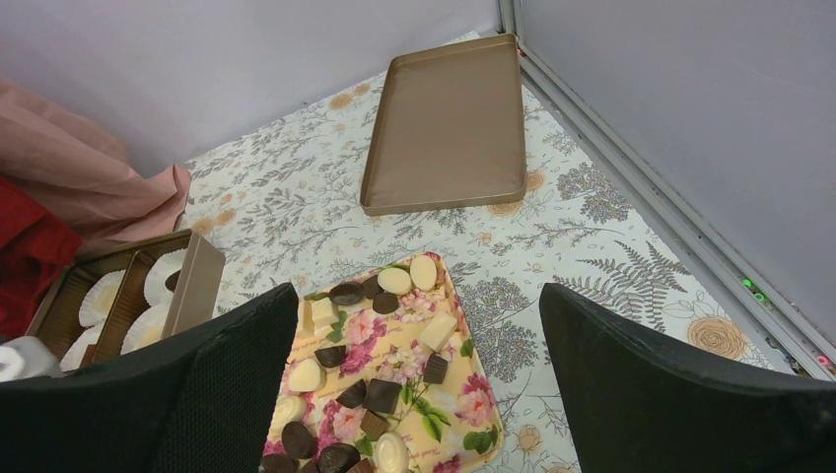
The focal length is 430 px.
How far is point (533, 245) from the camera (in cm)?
44.5
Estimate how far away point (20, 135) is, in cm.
44.2
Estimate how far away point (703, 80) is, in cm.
38.0
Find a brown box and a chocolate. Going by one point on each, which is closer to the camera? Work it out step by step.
Brown box: pixel (53, 325), depth: about 51.3 cm
Chocolate: pixel (384, 389), depth: about 37.7 cm
Comparison: 37.7 < 51.3
Closer: chocolate
